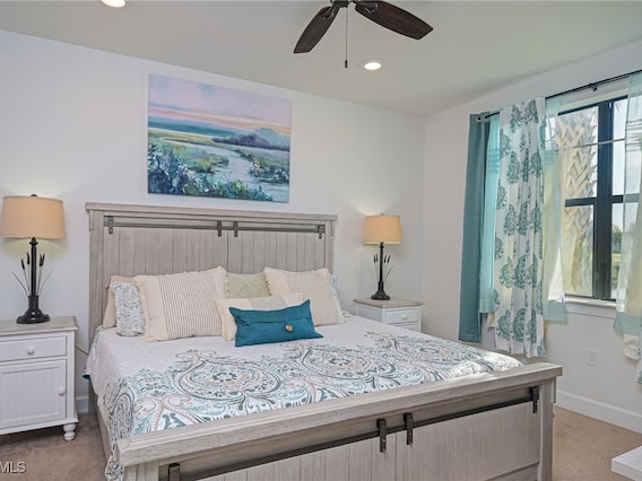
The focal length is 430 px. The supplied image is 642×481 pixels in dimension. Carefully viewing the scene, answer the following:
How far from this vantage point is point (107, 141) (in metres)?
3.19

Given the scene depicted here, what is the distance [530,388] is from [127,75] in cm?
340

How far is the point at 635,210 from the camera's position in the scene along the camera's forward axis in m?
3.00

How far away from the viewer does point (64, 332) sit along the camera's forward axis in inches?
104

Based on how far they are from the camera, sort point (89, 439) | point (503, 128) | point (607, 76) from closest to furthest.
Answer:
point (89, 439)
point (607, 76)
point (503, 128)

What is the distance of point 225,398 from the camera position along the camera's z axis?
1613 mm

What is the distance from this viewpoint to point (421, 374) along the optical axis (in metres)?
2.00

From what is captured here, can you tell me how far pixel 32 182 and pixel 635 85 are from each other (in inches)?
166

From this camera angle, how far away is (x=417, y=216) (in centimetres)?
479

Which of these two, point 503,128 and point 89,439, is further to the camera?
point 503,128

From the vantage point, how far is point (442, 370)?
2.05 metres

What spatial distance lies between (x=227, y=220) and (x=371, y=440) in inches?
90.8

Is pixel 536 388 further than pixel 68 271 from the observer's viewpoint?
No

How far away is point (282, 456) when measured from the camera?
1.56 m

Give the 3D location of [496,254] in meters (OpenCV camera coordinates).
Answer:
(1.55, 0.12, 3.84)

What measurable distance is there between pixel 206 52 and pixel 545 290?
3.22 metres

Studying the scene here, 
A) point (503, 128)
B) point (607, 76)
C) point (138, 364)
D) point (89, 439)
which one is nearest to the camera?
point (138, 364)

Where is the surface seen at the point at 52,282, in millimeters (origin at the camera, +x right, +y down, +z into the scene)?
(-1893, 299, 2987)

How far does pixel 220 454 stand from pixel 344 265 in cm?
291

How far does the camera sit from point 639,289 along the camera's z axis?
2951mm

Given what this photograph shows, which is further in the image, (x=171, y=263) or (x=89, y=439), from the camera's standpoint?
(x=171, y=263)

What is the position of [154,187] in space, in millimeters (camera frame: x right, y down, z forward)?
(-1301, -409, 3326)

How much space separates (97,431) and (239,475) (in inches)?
72.2
